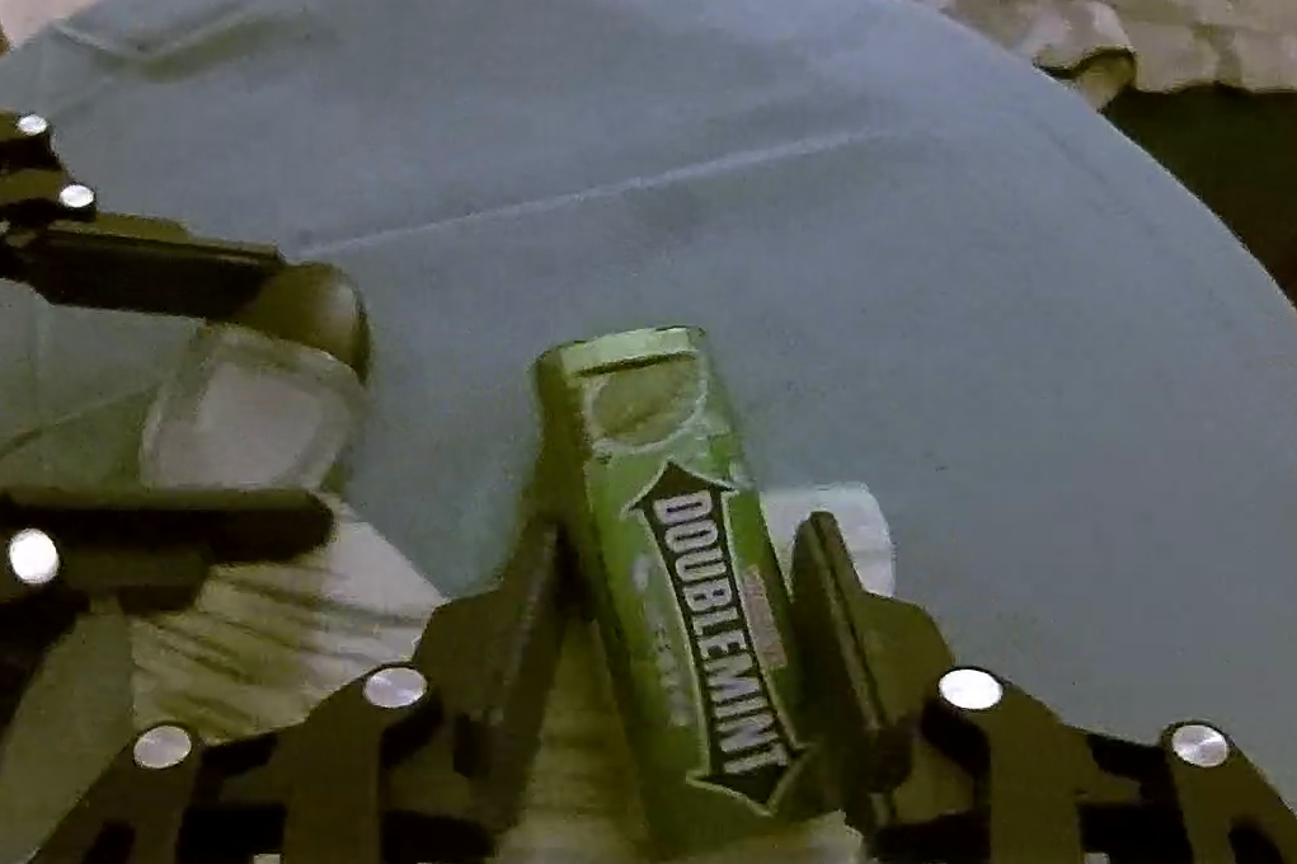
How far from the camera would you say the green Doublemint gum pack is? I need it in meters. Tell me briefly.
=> Looks like 0.106 metres.
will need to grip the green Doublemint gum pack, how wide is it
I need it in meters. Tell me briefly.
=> Best guess: 0.026 metres.
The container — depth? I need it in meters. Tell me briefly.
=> 0.127 metres or so.
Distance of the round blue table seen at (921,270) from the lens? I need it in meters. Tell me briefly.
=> Roughly 0.158 metres from the viewpoint.
